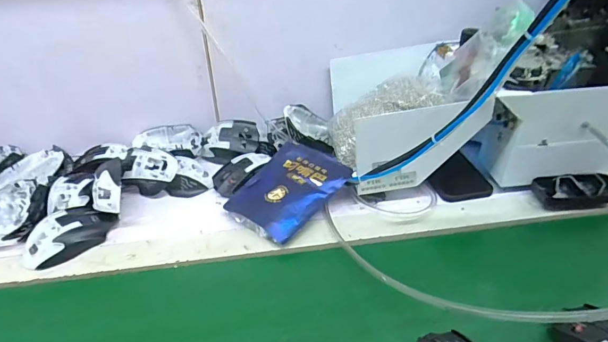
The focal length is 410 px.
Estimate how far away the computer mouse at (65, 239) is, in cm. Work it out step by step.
Opposite edges: (23, 257), (118, 214)
Physical size ≈ 14.0 cm
Size in pixels = √((118 − 23)² + (257 − 214)²) = 104 px
Distance = focal length × physical size ÷ size in pixels = 410 × 14.0 ÷ 104 = 55.2 cm
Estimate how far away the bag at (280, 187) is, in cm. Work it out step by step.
Opposite edges: (250, 228), (325, 153)
Physical size ≈ 15.2 cm
Size in pixels = √((325 − 250)² + (228 − 153)²) = 106 px
Distance = focal length × physical size ÷ size in pixels = 410 × 15.2 ÷ 106 = 58.8 cm
